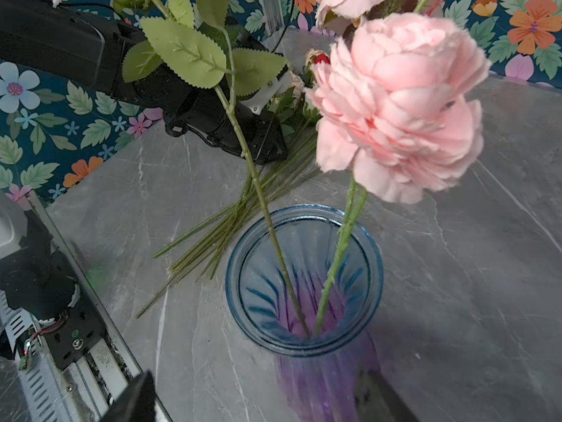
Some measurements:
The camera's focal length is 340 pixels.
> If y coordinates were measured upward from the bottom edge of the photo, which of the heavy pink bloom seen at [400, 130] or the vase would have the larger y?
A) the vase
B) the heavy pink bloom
B
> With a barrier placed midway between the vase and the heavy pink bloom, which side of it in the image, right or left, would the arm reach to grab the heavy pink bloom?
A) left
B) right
B
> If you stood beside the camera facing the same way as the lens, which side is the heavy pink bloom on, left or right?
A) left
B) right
B
